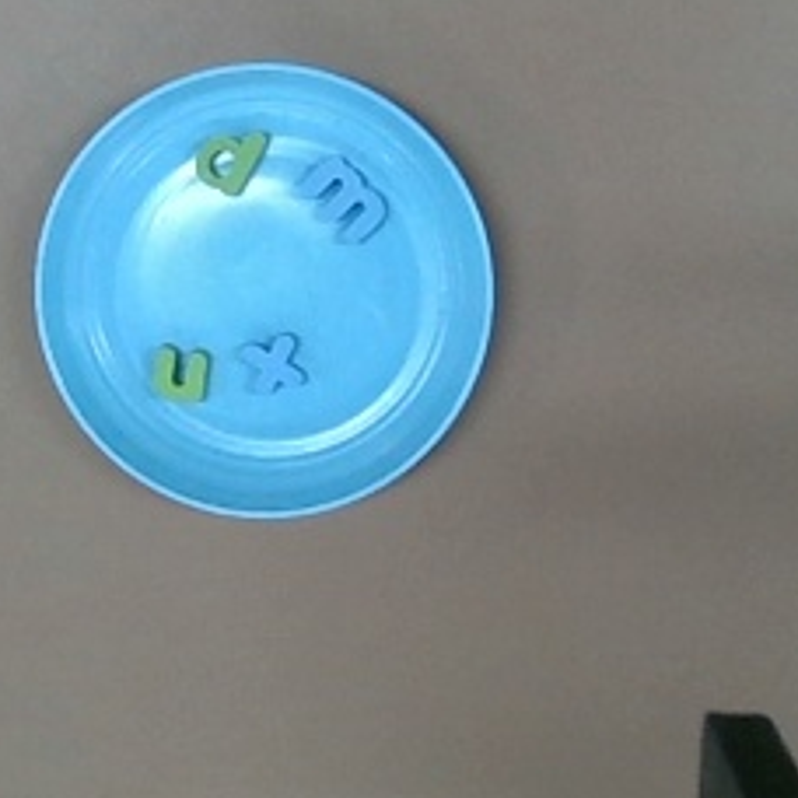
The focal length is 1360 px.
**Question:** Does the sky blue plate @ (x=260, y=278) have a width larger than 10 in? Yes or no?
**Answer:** no

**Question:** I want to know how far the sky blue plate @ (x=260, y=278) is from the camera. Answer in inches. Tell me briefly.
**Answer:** About 24.0 in.

